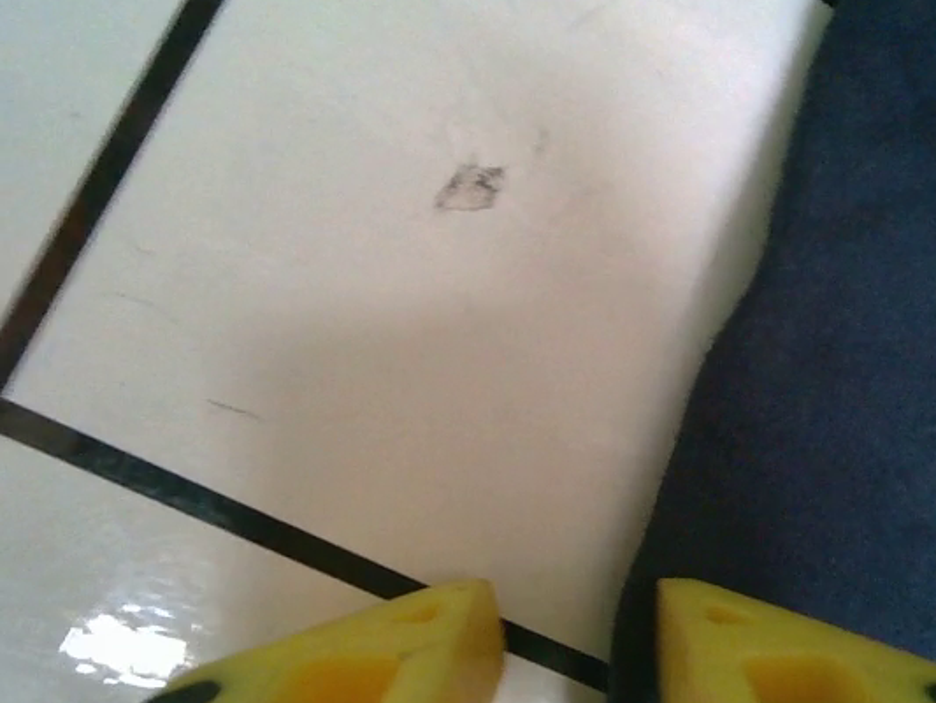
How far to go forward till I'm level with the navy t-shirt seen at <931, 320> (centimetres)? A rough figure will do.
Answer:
2 centimetres more.
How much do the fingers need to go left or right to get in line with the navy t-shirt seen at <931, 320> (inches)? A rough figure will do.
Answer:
About 2 inches to the right.
